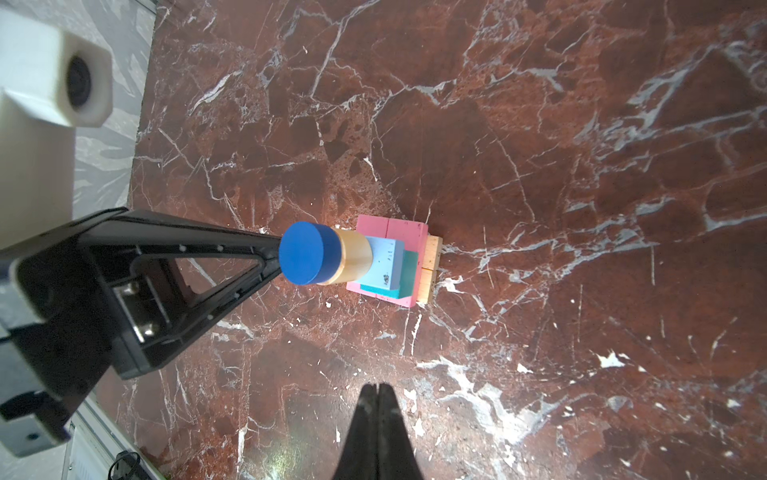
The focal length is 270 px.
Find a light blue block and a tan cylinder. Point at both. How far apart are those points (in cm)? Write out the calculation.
Light blue block: pixel (382, 277), depth ≈ 16.2 cm
Tan cylinder: pixel (355, 245), depth ≈ 15.1 cm
Difference in the image plane ≈ 2.3 cm
Depth difference = 16.2 - 15.1 = 1.1 cm
Distance = sqrt(difference in the image plane^2 + depth difference^2) = sqrt(2.3^2 + 1.1^2) = 2.5 cm
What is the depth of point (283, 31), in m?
0.33
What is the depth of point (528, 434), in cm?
18.5
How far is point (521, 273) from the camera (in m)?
0.19
